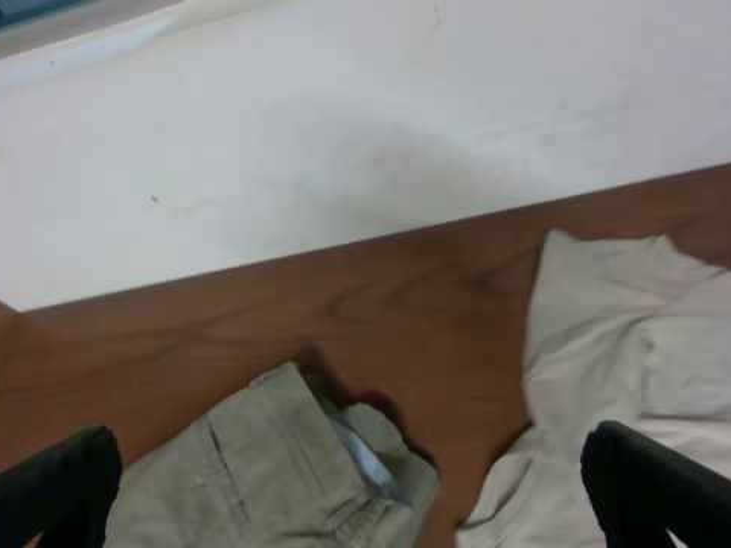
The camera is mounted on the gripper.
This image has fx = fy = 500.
[request] Along the viewing direction, how far away is the point at x=381, y=423? Reply in plain English.
[reply] The point at x=381, y=423 lies at roughly 51.8 cm from the camera.
[request] Find which of the point at x=364, y=98 and the point at x=47, y=466 lies farther from the camera. Reply in plain English.
[reply] Of the point at x=364, y=98 and the point at x=47, y=466, the one with the larger depth is the point at x=364, y=98.
[request] The point at x=0, y=312 — depth? Reply in plain English.
[reply] Measured from the camera, the point at x=0, y=312 is 76.0 cm away.
[request] For this image, determine the depth of the point at x=456, y=454. Reply in plain English.
[reply] The depth of the point at x=456, y=454 is 53.5 cm.
[request] How far does the camera sit from the point at x=41, y=286? Reply in plain English.
[reply] The point at x=41, y=286 sits 74.3 cm from the camera.
[request] What distance separates the point at x=279, y=133 from the camera? Reply in plain English.
[reply] The distance from the camera to the point at x=279, y=133 is 53.5 cm.
